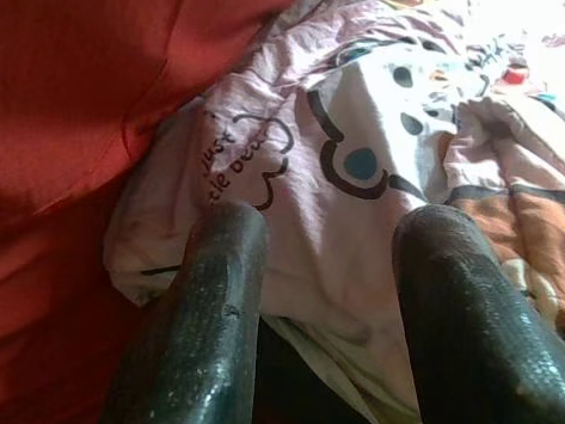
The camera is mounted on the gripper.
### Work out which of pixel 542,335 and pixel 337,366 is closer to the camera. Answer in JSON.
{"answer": "pixel 542,335"}

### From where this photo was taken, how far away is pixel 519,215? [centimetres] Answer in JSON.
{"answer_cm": 31.4}

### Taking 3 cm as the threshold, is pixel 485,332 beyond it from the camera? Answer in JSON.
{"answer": true}

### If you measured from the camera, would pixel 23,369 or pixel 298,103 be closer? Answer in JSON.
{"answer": "pixel 298,103"}

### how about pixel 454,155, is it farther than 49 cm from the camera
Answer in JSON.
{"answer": false}

